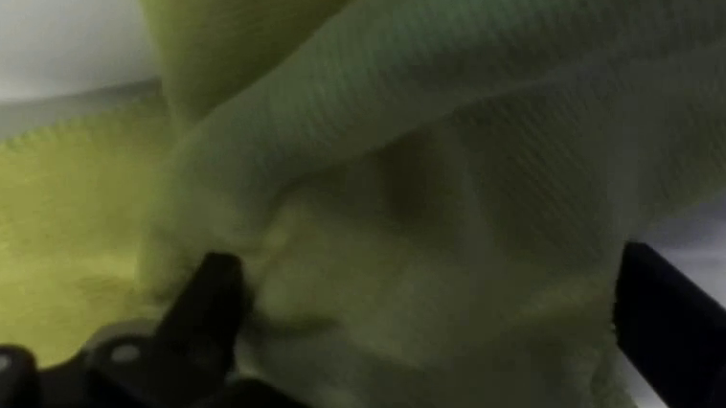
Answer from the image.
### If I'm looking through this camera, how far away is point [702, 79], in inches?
Roughly 5.6 inches.

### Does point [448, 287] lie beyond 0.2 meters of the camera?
no

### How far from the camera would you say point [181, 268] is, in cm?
14.8 centimeters, roughly.

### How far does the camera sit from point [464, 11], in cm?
Roughly 11.0 centimeters.

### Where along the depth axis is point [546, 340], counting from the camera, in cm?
Around 15.6 centimeters.

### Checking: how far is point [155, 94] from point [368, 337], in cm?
It's about 6.6 centimeters.

